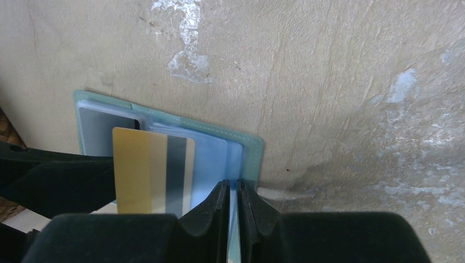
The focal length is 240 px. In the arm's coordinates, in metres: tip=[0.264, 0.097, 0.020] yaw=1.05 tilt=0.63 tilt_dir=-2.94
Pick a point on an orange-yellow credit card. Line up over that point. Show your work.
Orange-yellow credit card: pixel (152, 154)
Spot straight below the gripper: (239, 185)
Offset right in the picture ≈ -0.061 m
Offset up in the picture ≈ 0.016 m
Picture right, in the arm's axes = (cos(yaw), sin(yaw)) = (cos(1.05), sin(1.05)) = (0.498, 0.867)
Picture up, in the arm's axes = (-sin(yaw), cos(yaw)) = (-0.867, 0.498)
Move = offset right × picture right + offset up × picture up = -0.061 × (0.498, 0.867) + 0.016 × (-0.867, 0.498) = (-0.044, -0.045) m
Target = tip + move = (0.264, 0.097) + (-0.044, -0.045) = (0.220, 0.052) m
Length of the move = √((-0.044)² + (-0.045)²) = 0.063 m
Lined up to begin with (within 0.02 m)? 0.063 ≥ 0.02, so no
